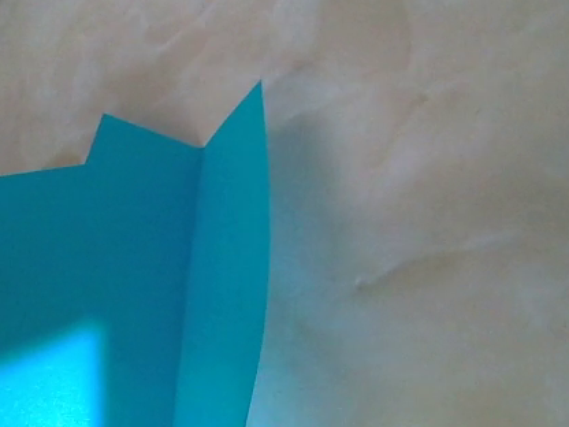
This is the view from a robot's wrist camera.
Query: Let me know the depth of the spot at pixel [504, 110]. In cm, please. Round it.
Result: around 10 cm
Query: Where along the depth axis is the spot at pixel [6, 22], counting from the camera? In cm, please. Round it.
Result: around 19 cm
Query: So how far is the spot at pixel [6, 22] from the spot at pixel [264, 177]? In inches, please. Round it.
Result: around 5 in
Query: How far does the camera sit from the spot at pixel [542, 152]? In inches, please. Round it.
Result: around 4 in
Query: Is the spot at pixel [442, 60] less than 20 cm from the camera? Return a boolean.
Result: true
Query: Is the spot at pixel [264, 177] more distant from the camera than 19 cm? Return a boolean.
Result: false
